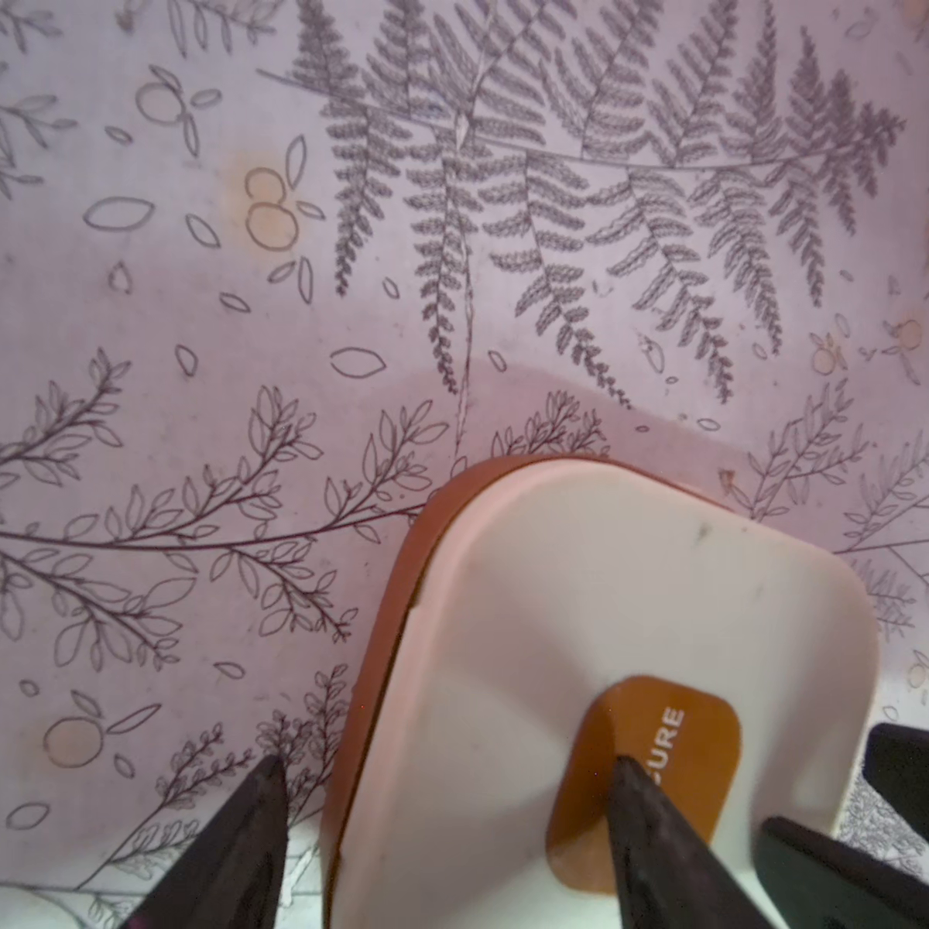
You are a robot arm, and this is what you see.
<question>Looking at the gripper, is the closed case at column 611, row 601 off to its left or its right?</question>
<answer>Right, no doubt.</answer>
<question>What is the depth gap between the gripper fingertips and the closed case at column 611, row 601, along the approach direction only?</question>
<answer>Approx. 0.009 meters.</answer>
